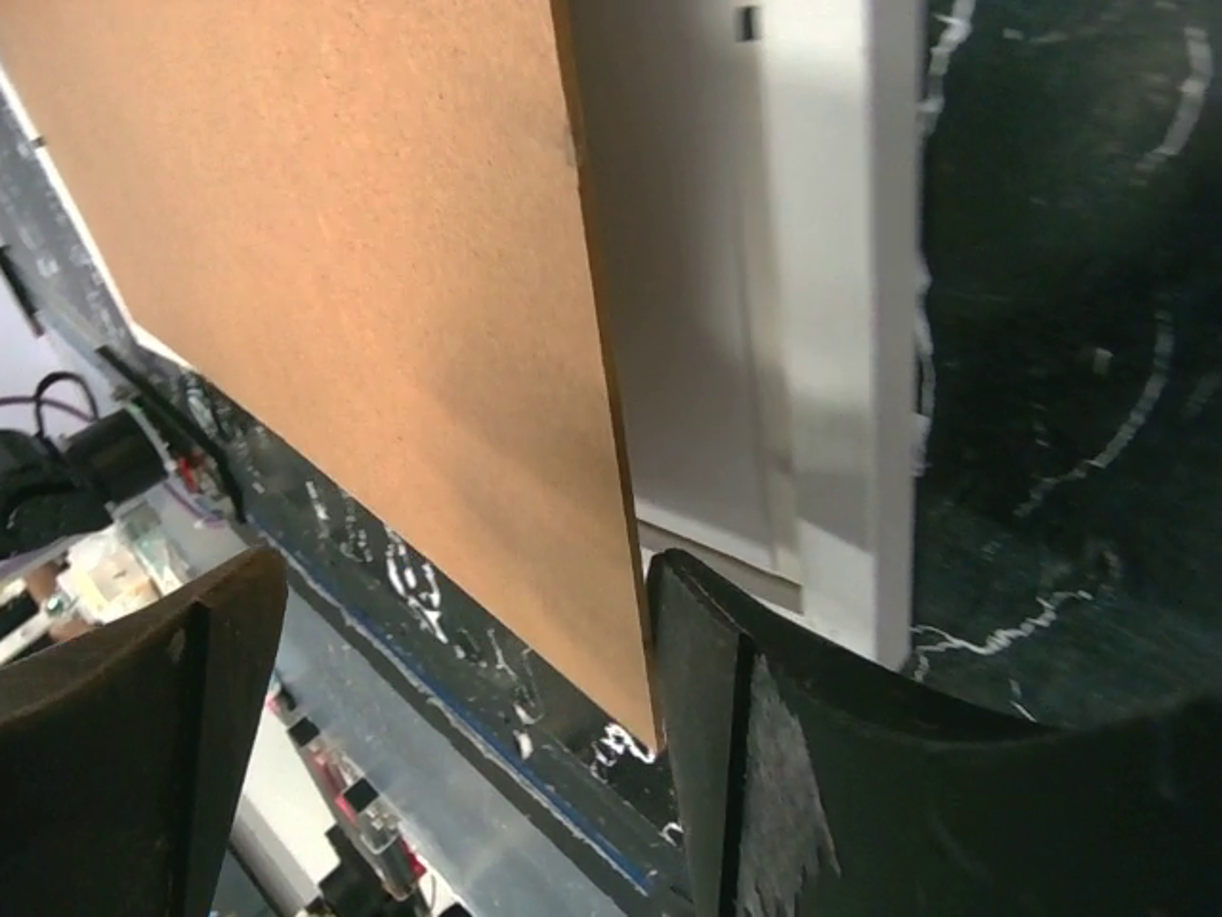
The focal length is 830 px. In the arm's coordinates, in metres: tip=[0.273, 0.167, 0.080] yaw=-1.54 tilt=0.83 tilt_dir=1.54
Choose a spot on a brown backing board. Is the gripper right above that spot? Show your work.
Brown backing board: at (314, 151)
Going straight down, the gripper lands at: (586, 472)
Error right in the picture ≈ -0.098 m
Error up in the picture ≈ 0.028 m
Picture right, in the arm's axes = (cos(yaw), sin(yaw)) = (cos(-1.54), sin(-1.54)) = (0.031, -1.000)
Picture up, in the arm's axes = (-sin(yaw), cos(yaw)) = (1.000, 0.031)
Move = error right * picture right + error up * picture up = -0.098 * (0.031, -1.000) + 0.028 * (1.000, 0.031) = (0.025, 0.099) m
Target = tip + move = (0.273, 0.167) + (0.025, 0.099) = (0.298, 0.266) m
Distance to move = sqrt(0.025^2 + 0.099^2) = 0.102 m
Lined up (within 0.02 m)? 0.102 >= 0.02, so no
